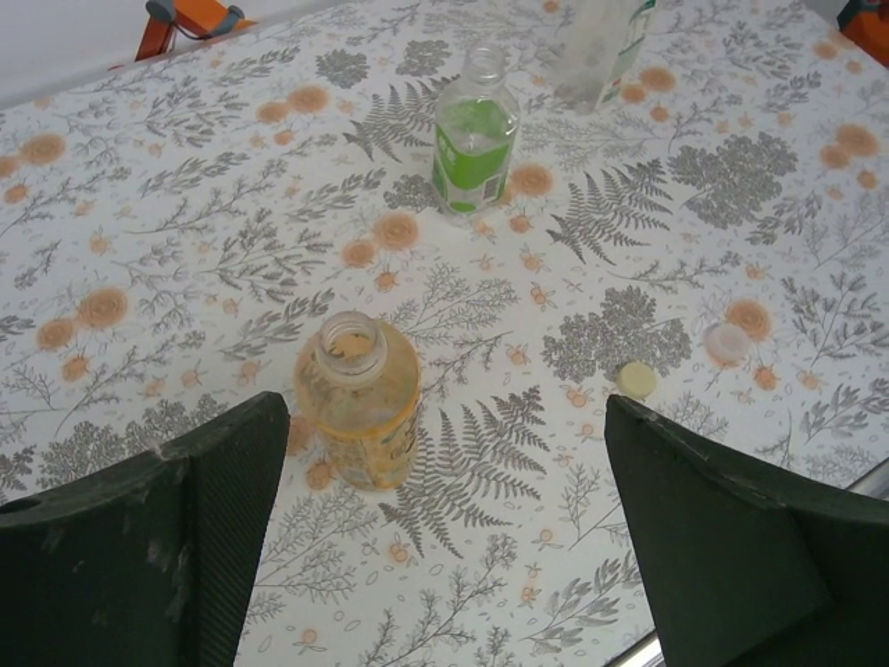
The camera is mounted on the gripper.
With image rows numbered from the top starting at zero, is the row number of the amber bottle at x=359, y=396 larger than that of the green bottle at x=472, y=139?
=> yes
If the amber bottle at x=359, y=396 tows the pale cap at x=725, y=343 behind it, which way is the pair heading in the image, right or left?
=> left
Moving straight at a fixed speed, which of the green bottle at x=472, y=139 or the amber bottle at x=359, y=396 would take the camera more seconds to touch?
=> the green bottle
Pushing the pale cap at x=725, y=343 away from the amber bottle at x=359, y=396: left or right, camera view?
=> right
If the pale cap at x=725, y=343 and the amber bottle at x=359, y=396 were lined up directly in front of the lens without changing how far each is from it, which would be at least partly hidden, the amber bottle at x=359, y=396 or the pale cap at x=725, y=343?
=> the pale cap
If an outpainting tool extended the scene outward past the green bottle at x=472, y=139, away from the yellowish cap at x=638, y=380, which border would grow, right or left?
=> left
